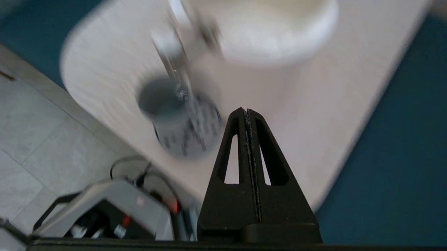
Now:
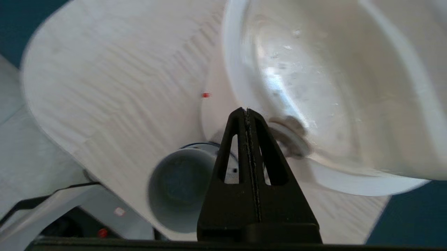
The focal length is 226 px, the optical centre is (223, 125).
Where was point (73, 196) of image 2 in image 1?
[100, 190]
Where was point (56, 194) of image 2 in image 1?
[87, 190]
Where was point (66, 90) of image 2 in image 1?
[92, 73]
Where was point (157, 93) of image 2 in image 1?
[156, 69]
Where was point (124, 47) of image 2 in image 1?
[132, 41]
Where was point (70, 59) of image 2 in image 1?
[94, 52]
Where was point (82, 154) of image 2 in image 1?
[103, 115]
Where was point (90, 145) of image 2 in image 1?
[108, 109]
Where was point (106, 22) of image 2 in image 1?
[119, 26]
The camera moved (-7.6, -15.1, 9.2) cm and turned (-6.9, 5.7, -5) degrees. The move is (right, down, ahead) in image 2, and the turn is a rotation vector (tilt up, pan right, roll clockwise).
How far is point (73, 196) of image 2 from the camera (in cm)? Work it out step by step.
In image 1: (100, 190)
Lens distortion: small
With the camera's turn undone = (100, 190) rotated by (6.9, -5.7, 5) degrees = (68, 152)
Disparity in y = 152 - 196 = -44 px
Pixels from centre = 152 - 125 = 27 px
Depth = (focal length · move down - pixels from centre · move ahead) / disparity = (226 · (-15.1) - 27 · 9.2) / (-44) = (-3412.6 - 248.4) / (-44) = -3661 / (-44) = 83.2 cm
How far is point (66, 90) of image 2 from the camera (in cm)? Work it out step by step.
In image 1: (92, 73)
Lens distortion: small
With the camera's turn undone = (92, 73) rotated by (6.9, -5.7, 5) degrees = (61, 25)
Disparity in y = 25 - 90 = -65 px
Pixels from centre = 25 - 125 = -100 px
Depth = (focal length · move down - pixels from centre · move ahead) / disparity = (226 · (-15.1) - (-100) · 9.2) / (-65) = (-3412.6 - (-920)) / (-65) = -2492.6 / (-65) = 38.3 cm
